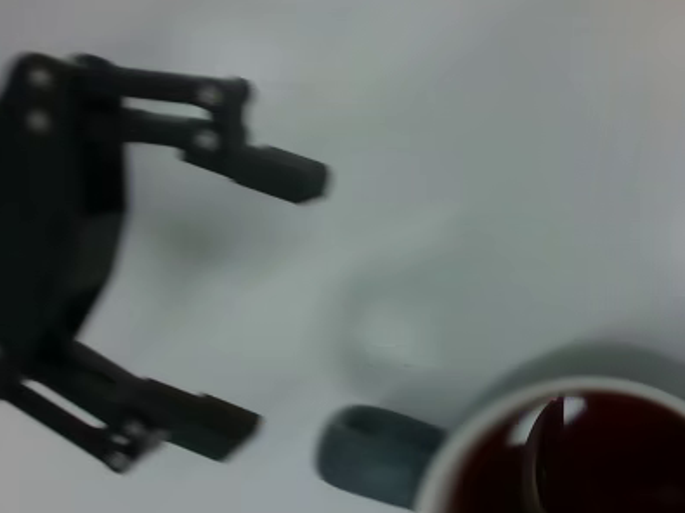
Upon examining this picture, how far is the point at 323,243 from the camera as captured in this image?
0.341 meters

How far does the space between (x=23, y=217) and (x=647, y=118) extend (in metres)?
0.180

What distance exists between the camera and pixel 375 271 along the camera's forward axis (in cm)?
33.5

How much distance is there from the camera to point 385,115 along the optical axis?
337 millimetres

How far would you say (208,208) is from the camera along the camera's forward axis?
35.3 cm

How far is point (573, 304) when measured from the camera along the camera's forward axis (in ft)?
1.038

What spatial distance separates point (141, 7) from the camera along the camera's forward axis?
364mm

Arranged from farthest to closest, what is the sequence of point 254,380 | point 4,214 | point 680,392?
point 254,380, point 680,392, point 4,214

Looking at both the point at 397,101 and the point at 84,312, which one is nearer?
the point at 84,312

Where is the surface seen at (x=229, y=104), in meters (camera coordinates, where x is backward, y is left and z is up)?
(-0.240, 0.026, 0.034)

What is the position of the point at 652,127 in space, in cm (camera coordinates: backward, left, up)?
(-31.3, -9.2, 3.8)

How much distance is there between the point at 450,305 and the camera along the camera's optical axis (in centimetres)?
32.7

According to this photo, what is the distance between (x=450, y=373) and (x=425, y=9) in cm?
11.5

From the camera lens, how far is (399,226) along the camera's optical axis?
1.094ft

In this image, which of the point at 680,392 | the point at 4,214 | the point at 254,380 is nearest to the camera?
the point at 4,214

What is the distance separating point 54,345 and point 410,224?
0.388 feet

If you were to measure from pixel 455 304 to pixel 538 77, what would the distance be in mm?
74

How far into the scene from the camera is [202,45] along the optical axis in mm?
357

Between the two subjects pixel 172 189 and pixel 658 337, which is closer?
pixel 658 337

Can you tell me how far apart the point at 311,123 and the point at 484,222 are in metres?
0.066

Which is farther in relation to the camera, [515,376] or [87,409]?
[515,376]

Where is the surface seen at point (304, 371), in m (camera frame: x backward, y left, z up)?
(-0.340, 0.012, -0.038)

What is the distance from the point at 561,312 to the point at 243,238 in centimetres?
10.7
